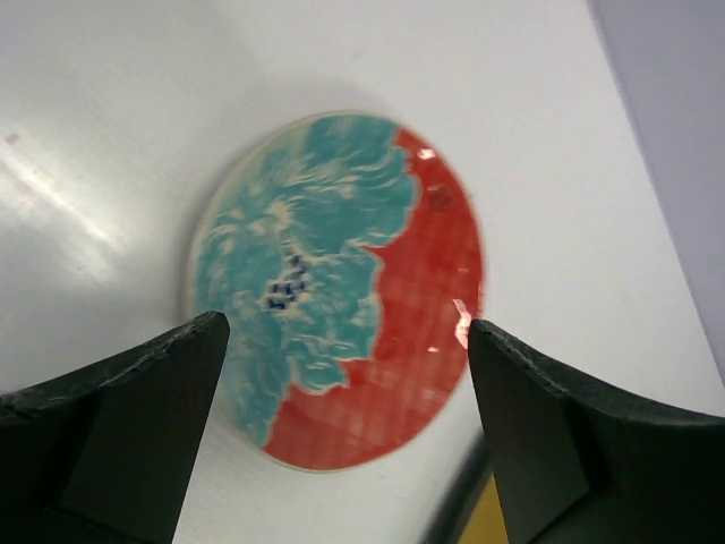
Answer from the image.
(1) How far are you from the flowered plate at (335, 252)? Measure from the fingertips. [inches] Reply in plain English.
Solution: The flowered plate at (335, 252) is located 5.1 inches from the end effector's fingertips.
